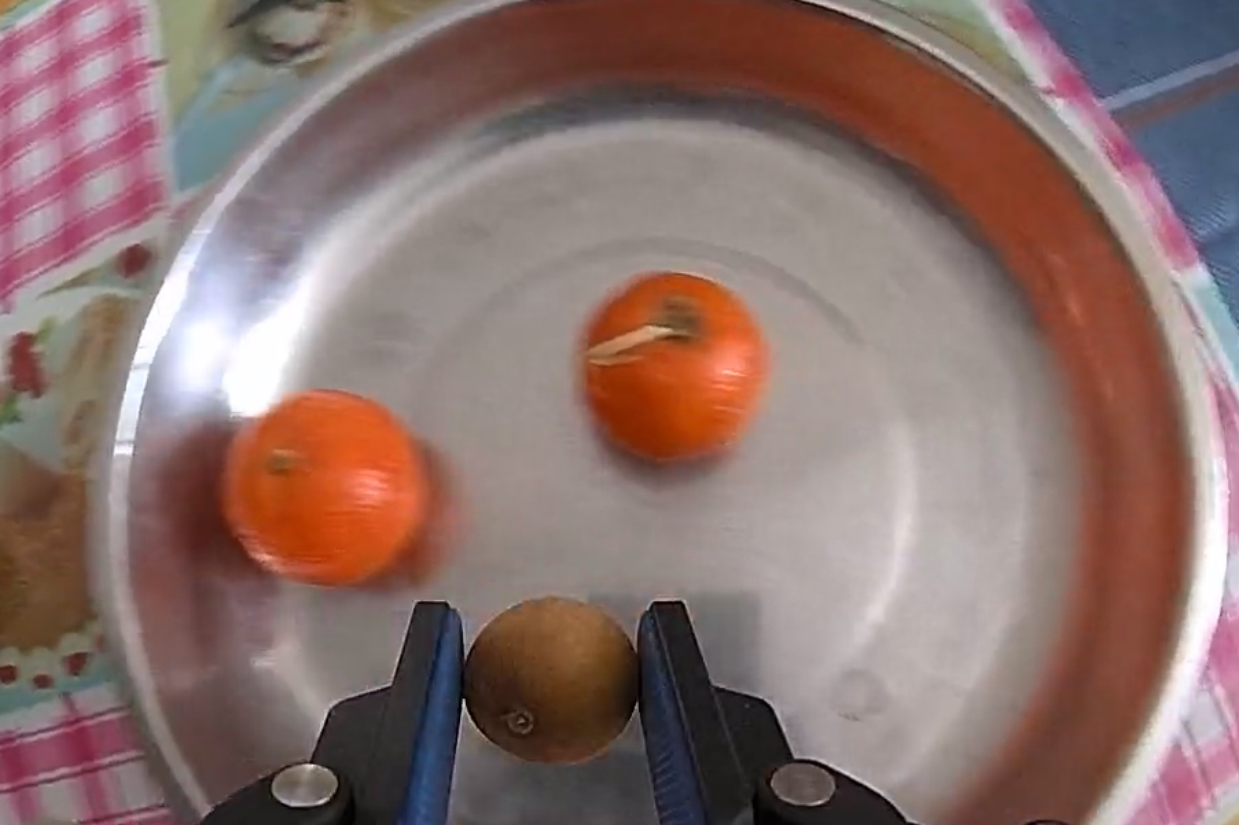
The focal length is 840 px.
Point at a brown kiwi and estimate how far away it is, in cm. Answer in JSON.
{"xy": [547, 680], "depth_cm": 11.6}
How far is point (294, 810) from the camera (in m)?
0.073
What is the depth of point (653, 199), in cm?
19.3
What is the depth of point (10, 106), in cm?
23.9
